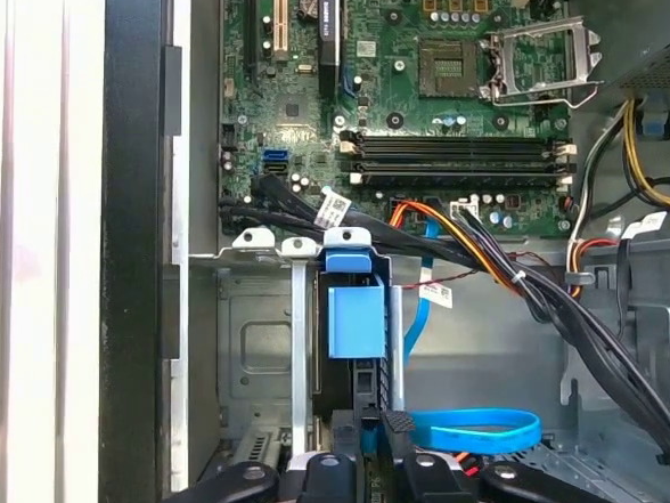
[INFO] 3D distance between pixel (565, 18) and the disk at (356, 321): 295 mm
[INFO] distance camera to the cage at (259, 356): 316 mm
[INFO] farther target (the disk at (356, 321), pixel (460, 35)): Pixel (460, 35)
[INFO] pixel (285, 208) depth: 256 mm
